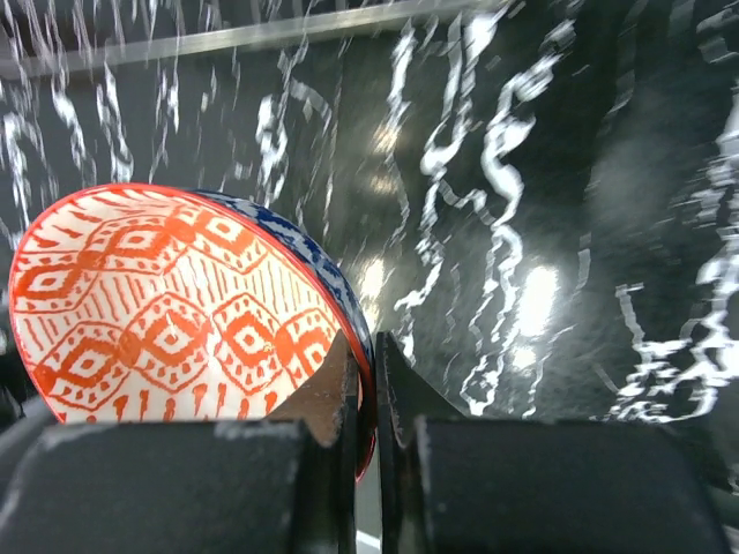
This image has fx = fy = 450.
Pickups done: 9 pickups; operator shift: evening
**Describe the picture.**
A dark gripper holds a round item with a red and white pattern on one side and blue on the other, above a shiny black surface with white veins.

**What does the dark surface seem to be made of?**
It seems to be made of black marble or a marble-look material with white veins.

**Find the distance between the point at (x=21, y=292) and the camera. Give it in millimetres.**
134

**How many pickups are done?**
9 pickups are done.

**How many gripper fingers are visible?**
There are two gripper fingers visible.

